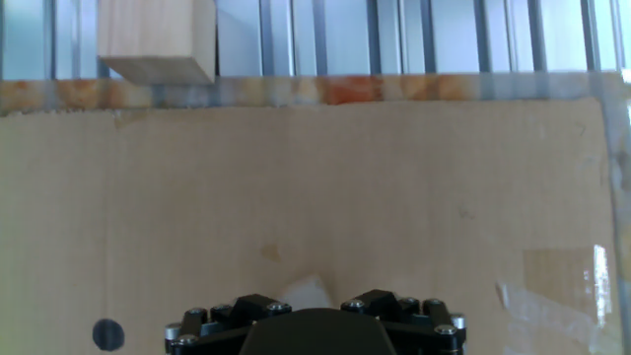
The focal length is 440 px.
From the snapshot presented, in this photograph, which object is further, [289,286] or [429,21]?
[429,21]

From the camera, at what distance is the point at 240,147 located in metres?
0.318

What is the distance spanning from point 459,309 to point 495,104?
0.147 metres

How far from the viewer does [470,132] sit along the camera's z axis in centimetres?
31.9

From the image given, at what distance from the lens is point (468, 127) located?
0.319 meters

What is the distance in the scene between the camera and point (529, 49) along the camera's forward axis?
1.080ft

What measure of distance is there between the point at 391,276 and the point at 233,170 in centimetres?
13.4

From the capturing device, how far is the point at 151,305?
12.11 inches

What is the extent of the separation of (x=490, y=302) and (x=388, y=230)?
3.33 inches

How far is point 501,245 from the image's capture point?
0.311 m

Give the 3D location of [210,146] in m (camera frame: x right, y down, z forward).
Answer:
(-0.078, -0.027, 0.318)

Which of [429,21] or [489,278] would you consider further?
[429,21]

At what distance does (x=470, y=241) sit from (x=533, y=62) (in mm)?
140

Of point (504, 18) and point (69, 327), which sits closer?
point (69, 327)

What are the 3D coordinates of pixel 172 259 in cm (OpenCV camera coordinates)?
(-10.2, 5.3, 31.0)

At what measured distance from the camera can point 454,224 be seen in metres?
0.312

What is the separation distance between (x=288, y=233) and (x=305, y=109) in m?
0.089

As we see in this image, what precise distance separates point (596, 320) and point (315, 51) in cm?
27.4

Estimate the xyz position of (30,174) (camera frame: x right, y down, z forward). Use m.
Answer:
(-0.204, -0.007, 0.315)

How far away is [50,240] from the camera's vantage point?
311 millimetres

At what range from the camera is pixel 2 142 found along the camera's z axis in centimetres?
31.8
